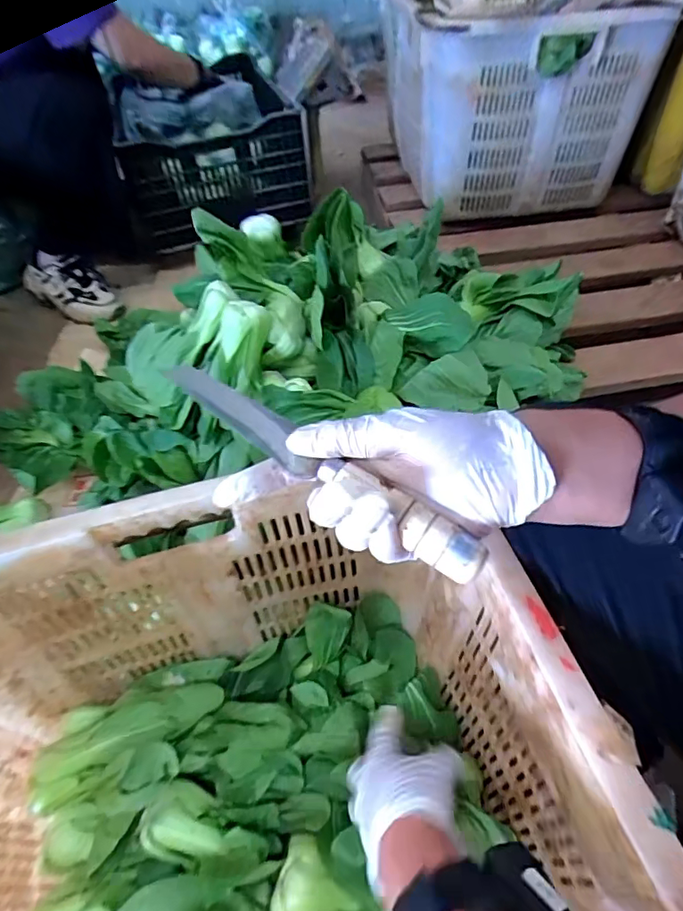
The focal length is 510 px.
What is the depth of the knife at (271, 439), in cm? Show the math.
Opposite edges: (170, 377), (481, 567)
Real size across the line of sight ~ 19.2 cm
Size in the image = sqrt((481 - 170)**2 + (567 - 377)**2) = 364 px
Depth = focal length * real size / size in the image = 510 * 19.2 / 364 = 26.9 cm
